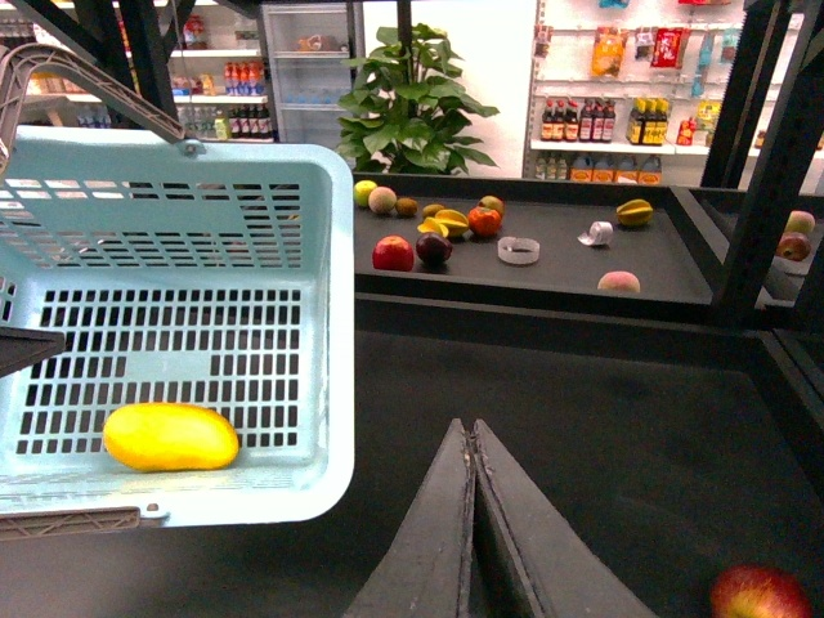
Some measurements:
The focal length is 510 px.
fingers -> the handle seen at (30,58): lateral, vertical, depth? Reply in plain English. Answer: Travel 215 mm left, 53 mm up and 231 mm forward.
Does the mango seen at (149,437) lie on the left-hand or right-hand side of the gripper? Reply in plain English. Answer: I'm going with left.
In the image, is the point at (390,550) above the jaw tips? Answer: No.
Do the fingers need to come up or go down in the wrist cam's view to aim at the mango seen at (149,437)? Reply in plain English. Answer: Direction: down.
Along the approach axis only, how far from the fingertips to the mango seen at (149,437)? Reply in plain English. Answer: 248 mm or so.
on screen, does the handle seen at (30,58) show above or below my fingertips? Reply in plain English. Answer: In the image, the handle seen at (30,58) is above the fingertips.
